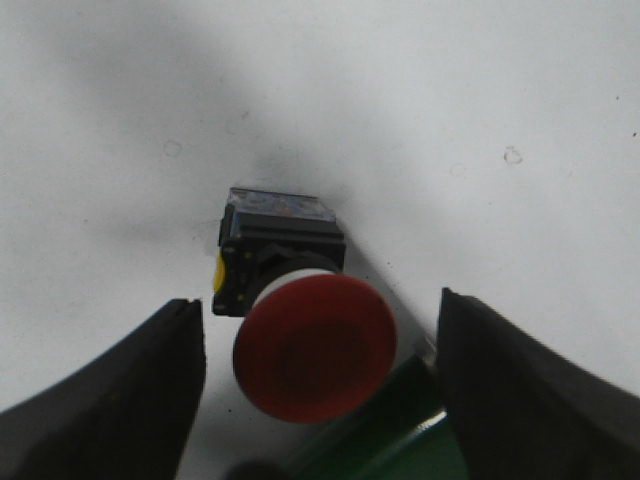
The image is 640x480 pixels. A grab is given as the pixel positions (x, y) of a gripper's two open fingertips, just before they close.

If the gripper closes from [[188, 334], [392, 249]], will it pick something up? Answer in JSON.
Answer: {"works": true}

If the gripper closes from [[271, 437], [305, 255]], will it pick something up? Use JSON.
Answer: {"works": false, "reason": "finger_hits_object"}

